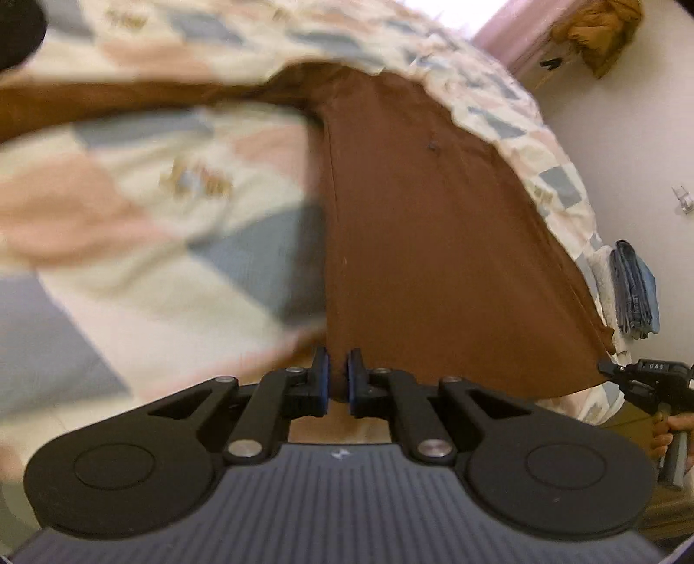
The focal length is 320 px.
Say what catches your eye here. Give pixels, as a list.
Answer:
- orange-brown garment [607, 31]
- brown long-sleeved shirt [433, 260]
- patchwork quilt [129, 242]

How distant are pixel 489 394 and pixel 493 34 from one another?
6.948 ft

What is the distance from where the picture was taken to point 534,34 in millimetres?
1246

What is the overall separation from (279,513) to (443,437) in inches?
1.55

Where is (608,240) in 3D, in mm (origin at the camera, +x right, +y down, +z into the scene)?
(1528, -225, 1380)

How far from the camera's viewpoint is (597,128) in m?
1.374

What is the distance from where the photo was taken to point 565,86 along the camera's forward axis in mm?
1522

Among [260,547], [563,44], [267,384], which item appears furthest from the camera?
[563,44]

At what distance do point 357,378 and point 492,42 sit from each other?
6.994 feet

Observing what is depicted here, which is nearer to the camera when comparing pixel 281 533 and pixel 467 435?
pixel 281 533

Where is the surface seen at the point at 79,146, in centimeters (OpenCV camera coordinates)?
(-23.8, -12.1, 20.3)

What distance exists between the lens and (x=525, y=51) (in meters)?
1.371

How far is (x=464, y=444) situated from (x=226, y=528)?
5.9 centimetres

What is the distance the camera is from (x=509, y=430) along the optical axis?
2.43 inches

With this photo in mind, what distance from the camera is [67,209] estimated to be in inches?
7.20

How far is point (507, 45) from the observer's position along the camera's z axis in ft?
4.522

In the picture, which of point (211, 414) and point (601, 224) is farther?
point (601, 224)

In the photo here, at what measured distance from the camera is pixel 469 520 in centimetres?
4.0
